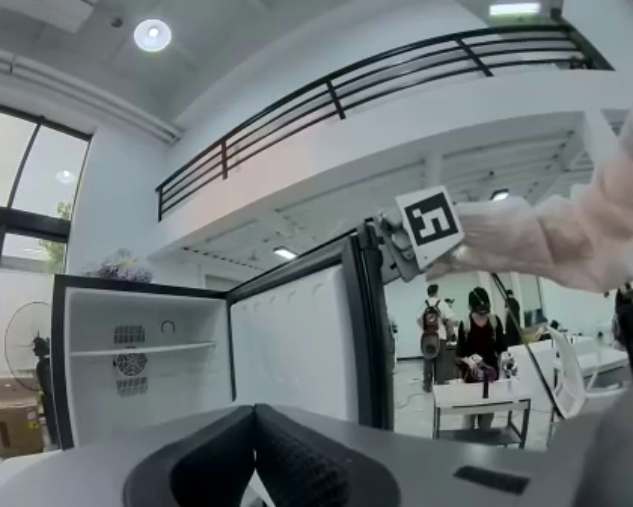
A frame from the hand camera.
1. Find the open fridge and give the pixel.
(143, 373)
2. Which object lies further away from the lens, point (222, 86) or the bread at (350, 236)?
no bread in view
